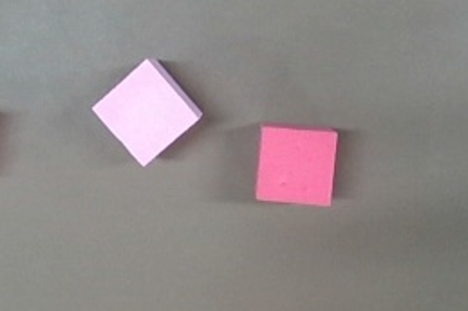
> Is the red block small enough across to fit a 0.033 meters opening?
no
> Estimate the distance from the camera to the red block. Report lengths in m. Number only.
0.561
